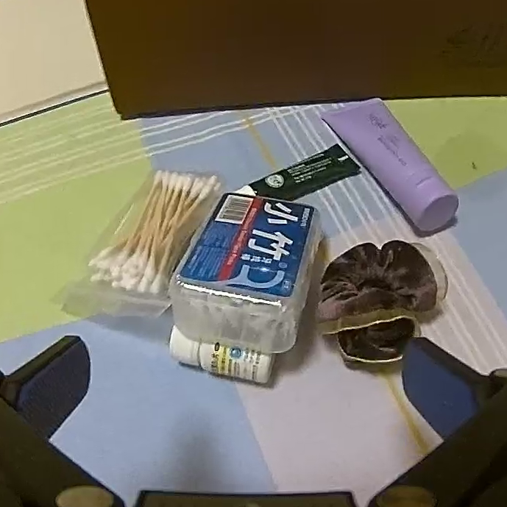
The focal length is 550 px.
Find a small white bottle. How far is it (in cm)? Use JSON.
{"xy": [225, 357], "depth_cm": 24.1}
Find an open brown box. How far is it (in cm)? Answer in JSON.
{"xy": [331, 36], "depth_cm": 31.7}
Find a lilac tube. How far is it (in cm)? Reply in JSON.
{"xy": [396, 162], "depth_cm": 30.5}
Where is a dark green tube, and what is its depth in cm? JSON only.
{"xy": [305, 174], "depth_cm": 31.8}
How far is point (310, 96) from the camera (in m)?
0.360
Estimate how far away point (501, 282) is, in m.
0.283
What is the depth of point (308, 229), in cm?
26.3
